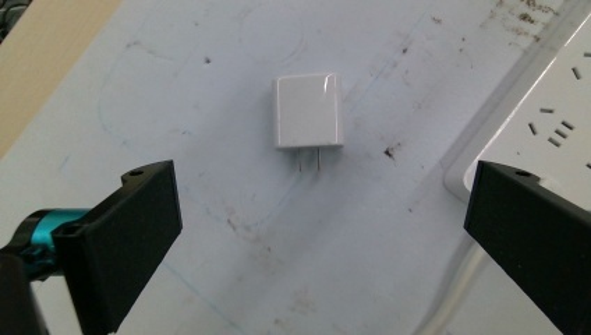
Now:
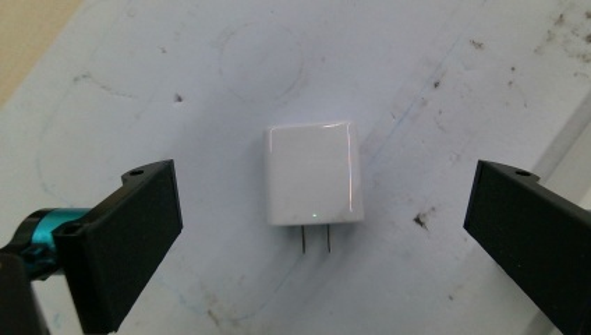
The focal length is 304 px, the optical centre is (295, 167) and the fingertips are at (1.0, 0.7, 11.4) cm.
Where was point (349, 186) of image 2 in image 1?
[334, 119]
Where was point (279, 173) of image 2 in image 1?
[283, 109]
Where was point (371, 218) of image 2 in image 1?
[352, 150]
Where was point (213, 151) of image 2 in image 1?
[234, 100]
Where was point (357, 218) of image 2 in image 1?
[339, 142]
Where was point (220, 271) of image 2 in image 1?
[238, 189]
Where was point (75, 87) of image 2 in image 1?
[128, 51]
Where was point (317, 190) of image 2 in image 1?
[310, 121]
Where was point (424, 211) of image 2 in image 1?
[392, 146]
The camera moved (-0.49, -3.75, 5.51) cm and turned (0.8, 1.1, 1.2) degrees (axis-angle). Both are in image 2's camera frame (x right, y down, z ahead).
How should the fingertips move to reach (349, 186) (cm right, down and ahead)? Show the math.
Same point in image 1: (334, 119)
Lens distortion: small
With the camera's turn undone = (334, 119) rotated by (-0.8, -1.1, -1.2) degrees = (327, 123)
Shift in y = 123 − 186 = -63 px
Pixels from centre = 123 − 167 = -44 px
Depth = (focal length × move down − pixels from centre × move ahead) / shift = (304 × (-3.75) − (-44) × 5.51) / (-63) = (-1140 − (-242.44)) / (-63) = -897.56 / (-63) = 14.2 cm
Right of the camera = (x − centre x) × depth / focal length = (349 − 295) × 14.2 / 304 = 2.5 cm
Down from the camera = (y − centre y) × depth / focal length = (186 − 167) × 14.2 / 304 = 0.9 cm
From the fingertips = (right, down, depth) − fingertips = (2.5, 0.9, 14.2) − (1.0, 0.7, 11.4) = (1.5, 0.2, 2.8) cm
Between the fingers? no
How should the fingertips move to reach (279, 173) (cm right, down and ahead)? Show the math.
Same point in image 1: (283, 109)
Lens distortion: small
With the camera's turn undone = (283, 109) rotated by (-0.8, -1.1, -1.2) degrees = (276, 114)
Shift in y = 114 − 173 = -59 px
Pixels from centre = 114 − 167 = -53 px
Depth = (focal length × move down − pixels from centre × move ahead) / shift = (304 × (-3.75) − (-53) × 5.51) / (-59) = (-1140 − (-292.03)) / (-59) = -847.97 / (-59) = 14.4 cm
Right of the camera = (x − centre x) × depth / focal length = (279 − 295) × 14.4 / 304 = -0.8 cm
Down from the camera = (y − centre y) × depth / focal length = (173 − 167) × 14.4 / 304 = 0.3 cm
From the fingertips = (right, down, depth) − fingertips = (-0.8, 0.3, 14.4) − (1.0, 0.7, 11.4) = (-1.8, -0.4, 3.0) cm
Between the fingers? no
